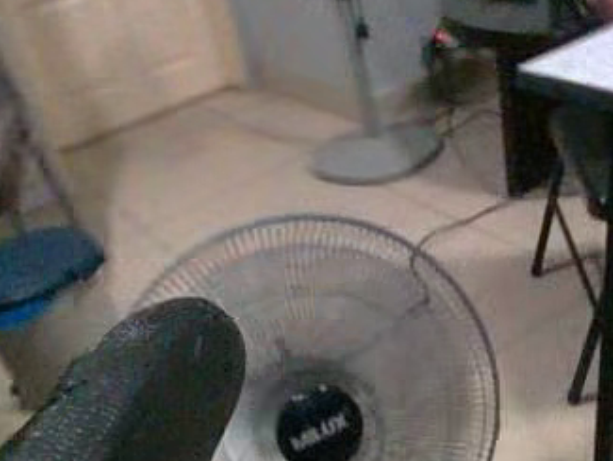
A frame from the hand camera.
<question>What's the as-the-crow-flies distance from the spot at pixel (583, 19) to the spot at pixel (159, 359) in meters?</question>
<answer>approximately 0.894 metres</answer>
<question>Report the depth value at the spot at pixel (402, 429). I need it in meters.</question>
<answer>approximately 0.781 metres</answer>
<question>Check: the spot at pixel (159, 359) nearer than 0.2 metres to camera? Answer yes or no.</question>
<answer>yes</answer>
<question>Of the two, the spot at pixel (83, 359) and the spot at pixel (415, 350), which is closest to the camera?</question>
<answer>the spot at pixel (83, 359)</answer>
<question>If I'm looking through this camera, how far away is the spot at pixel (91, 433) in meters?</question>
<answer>approximately 0.068 metres</answer>
